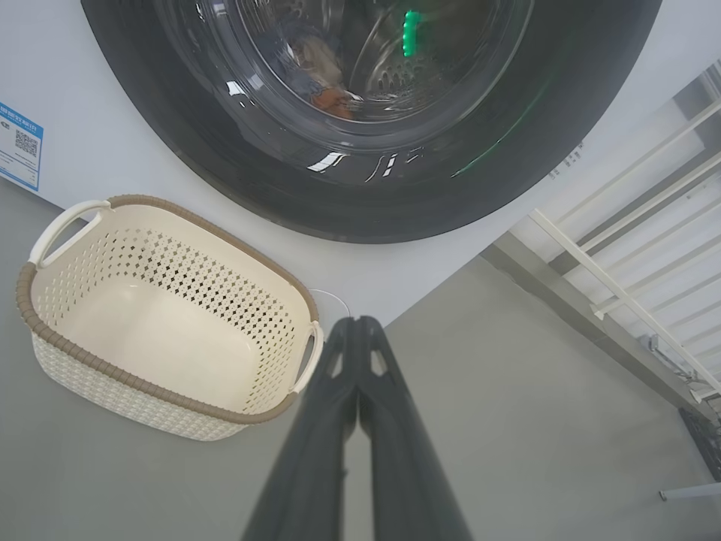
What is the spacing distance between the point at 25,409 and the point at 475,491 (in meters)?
0.668

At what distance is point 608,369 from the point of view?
4.894 ft

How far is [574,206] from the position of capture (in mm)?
1329

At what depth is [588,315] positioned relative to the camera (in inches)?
60.02

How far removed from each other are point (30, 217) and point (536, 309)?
1.457 m

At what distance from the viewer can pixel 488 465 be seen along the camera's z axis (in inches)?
28.00

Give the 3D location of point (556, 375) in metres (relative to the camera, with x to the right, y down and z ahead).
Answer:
(0.622, 0.336, 1.142)

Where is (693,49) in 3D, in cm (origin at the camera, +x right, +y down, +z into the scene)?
(29.3, -19.5, 29.6)

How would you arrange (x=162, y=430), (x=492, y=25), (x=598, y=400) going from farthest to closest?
(x=598, y=400), (x=162, y=430), (x=492, y=25)

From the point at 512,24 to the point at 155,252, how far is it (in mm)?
468

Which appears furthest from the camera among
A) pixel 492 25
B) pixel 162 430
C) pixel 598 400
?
pixel 598 400

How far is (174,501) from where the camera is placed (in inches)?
15.10

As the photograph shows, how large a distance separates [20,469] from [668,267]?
1.940m

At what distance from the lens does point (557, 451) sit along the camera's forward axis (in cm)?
89.1

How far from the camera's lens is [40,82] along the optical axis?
0.355 metres

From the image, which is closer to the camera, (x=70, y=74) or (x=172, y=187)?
(x=70, y=74)

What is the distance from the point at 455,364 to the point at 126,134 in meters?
0.746

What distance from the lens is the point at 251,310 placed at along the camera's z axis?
1.733ft

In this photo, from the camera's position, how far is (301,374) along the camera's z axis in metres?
0.414

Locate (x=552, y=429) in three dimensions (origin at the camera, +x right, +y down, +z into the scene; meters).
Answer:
(0.500, 0.416, 0.935)

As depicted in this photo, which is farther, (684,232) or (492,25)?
(684,232)

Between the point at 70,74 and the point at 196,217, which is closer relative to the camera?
the point at 70,74

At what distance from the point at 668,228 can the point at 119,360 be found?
177.0 centimetres
